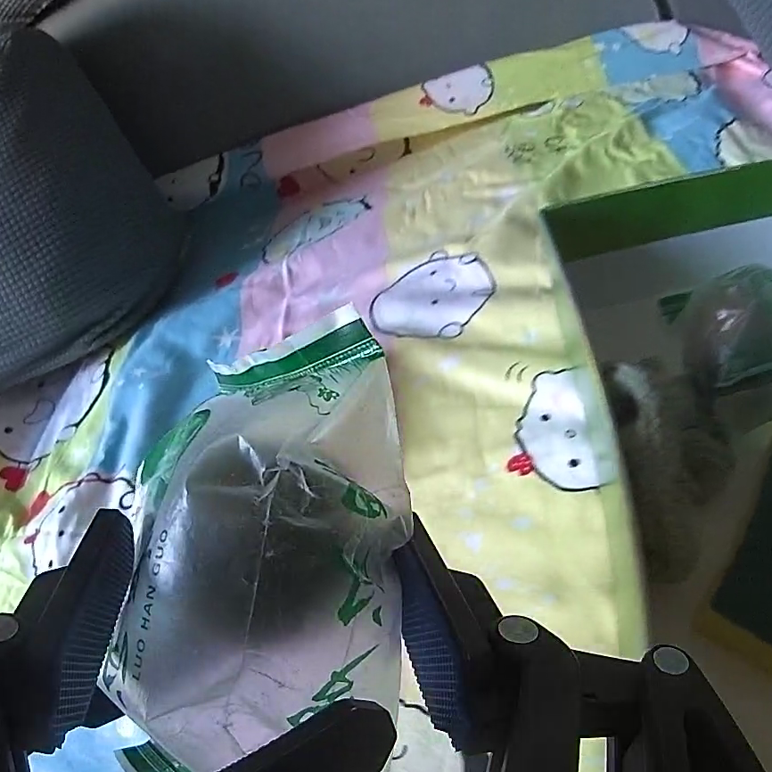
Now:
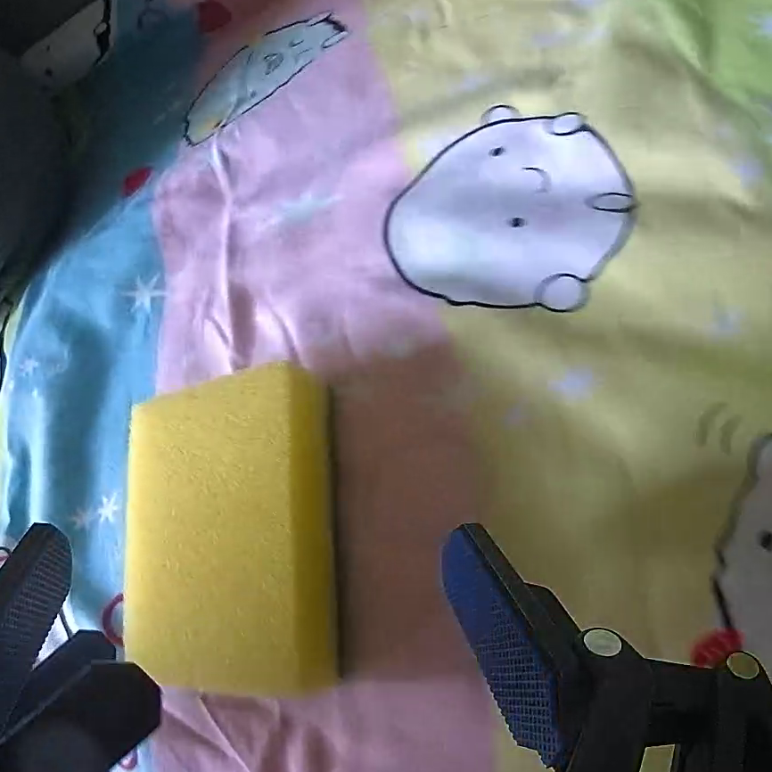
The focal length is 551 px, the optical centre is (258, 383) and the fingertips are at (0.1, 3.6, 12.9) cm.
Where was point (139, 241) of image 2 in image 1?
[229, 308]
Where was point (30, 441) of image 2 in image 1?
[130, 414]
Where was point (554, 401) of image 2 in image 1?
[439, 372]
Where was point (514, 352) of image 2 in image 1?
[423, 353]
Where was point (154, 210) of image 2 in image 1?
[242, 293]
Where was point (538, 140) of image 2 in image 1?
[454, 267]
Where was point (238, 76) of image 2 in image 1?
[301, 228]
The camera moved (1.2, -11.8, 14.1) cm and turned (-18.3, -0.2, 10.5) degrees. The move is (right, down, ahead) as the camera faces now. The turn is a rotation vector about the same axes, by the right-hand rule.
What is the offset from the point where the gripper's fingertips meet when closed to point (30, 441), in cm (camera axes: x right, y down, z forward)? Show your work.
Same point in image 1: (130, 414)
Lens distortion: small
Without the rotation = (130, 414) rotated by (18.3, 0.2, -10.5) degrees = (120, 259)
Disparity in y = 259 - 441 = -182 px
Pixels from centre = 259 - 383 = -124 px
Depth = (focal length × move down - pixels from centre × move ahead) / disparity = (551 × (-11.8) - (-124) × 14.1) / (-182) = (-6501.8 - (-1748.4)) / (-182) = -4753.4 / (-182) = 26.1 cm
Right of the camera ≈ -11.5 cm
Down from the camera ≈ 3.0 cm
From the fingertips = (right, down, depth) - fingertips = (-11.5, 3.0, 26.1) - (0.1, 3.6, 12.9) = (-11.6, -0.6, 13.2) cm
Would the fingertips close on that exact spot? no
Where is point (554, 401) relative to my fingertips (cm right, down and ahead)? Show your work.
Same point in image 1: (439, 372)
Lens distortion: large, but it mostly cancels out here
Without the rotation = (439, 372) rotated by (18.3, 0.2, -10.5) degrees = (432, 153)
Disparity in y = 153 - 401 = -248 px
Pixels from centre = 153 - 383 = -230 px
Depth = (focal length × move down - pixels from centre × move ahead) / disparity = (551 × (-11.8) - (-230) × 14.1) / (-248) = (-6501.8 - (-3243)) / (-248) = -3258.8 / (-248) = 13.1 cm
Right of the camera ≈ 7.8 cm
Down from the camera ≈ 0.5 cm
From the fingertips = (right, down, depth) - fingertips = (7.8, 0.5, 13.1) - (0.1, 3.6, 12.9) = (7.7, -3.1, 0.2) cm
Would the fingertips close on that exact spot? no
